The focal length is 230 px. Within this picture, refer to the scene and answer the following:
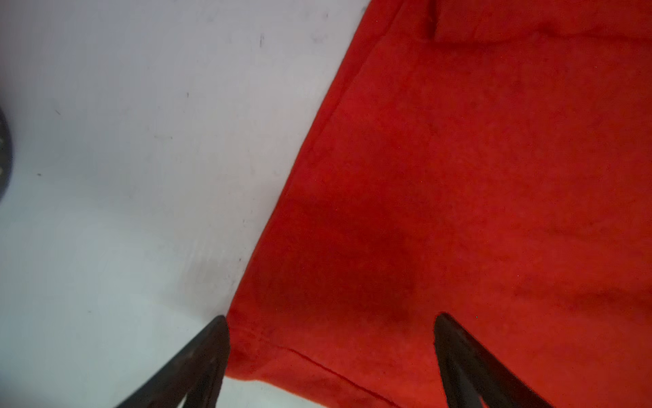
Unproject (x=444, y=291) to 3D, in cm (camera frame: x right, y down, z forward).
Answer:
(5.9, 4.3, 11.4)

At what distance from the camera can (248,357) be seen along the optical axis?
0.397 feet

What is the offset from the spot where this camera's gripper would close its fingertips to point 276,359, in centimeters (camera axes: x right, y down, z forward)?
(-2.6, 2.8, 2.6)

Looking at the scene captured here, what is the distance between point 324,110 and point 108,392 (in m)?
0.187

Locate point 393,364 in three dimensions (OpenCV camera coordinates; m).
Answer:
(0.034, 0.079, 0.118)

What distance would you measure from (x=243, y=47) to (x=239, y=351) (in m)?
0.146

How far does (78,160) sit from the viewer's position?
0.120 meters

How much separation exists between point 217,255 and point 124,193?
58 mm

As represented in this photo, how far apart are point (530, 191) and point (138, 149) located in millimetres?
195

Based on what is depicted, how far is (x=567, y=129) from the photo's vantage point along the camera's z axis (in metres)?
0.102

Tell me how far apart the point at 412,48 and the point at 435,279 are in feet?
0.344

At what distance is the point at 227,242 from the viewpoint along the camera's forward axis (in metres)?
0.119

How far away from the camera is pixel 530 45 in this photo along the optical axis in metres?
0.102

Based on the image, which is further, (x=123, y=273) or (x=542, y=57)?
(x=123, y=273)

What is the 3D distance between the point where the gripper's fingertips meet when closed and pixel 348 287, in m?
0.027

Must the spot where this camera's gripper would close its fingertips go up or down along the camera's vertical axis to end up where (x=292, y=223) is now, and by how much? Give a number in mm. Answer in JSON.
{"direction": "up", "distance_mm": 40}

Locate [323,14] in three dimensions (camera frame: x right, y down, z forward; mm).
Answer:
(-2, -84, 110)

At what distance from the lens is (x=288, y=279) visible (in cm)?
11.8

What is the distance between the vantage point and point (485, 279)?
4.38 inches

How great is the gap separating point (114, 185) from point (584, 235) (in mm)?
233

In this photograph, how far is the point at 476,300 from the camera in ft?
0.369

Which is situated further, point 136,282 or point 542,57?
point 136,282

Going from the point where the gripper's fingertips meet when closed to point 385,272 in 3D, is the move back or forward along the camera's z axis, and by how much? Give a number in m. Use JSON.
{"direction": "forward", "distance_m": 0.021}

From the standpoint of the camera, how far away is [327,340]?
119 mm
